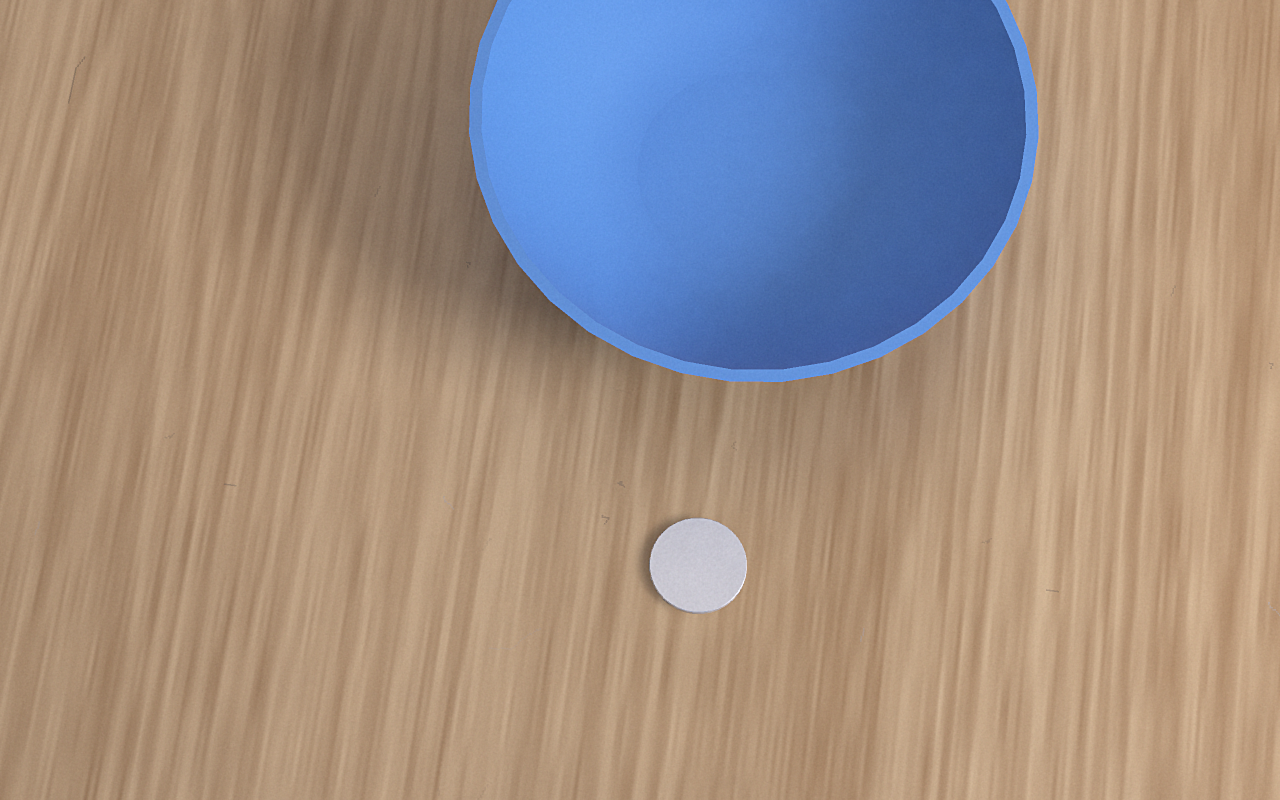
Along the camera's viewing axis, the coin seen at 698,565 is 67 cm out.
In this image, the depth of the surface at 709,182 is roughly 70 cm.
Measured from the camera, the bowl seen at 754,170 is 70 cm away.
Relative to the camera, the surface at 640,693 sits at a depth of 67 cm.
The distance from the bowl seen at 754,170 to the coin seen at 698,565 is 10 cm.
